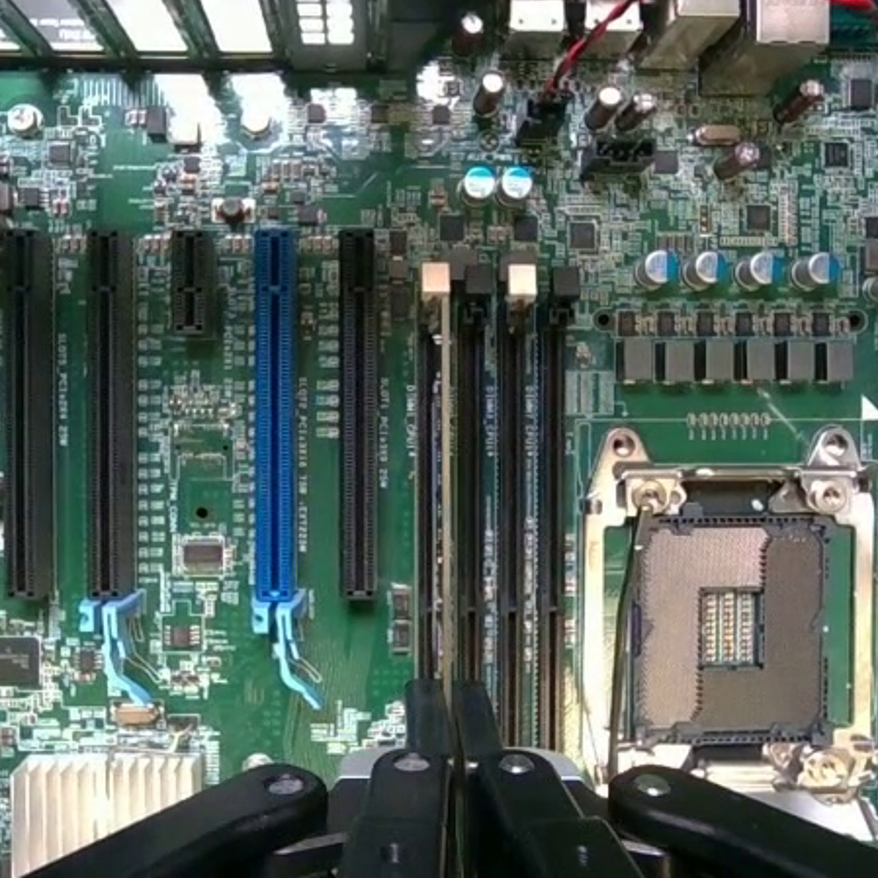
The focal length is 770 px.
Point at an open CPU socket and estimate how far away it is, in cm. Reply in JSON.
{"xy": [732, 614], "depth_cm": 19.7}
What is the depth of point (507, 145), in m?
0.20
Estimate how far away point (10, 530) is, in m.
0.19
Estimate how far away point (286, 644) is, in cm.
18.4
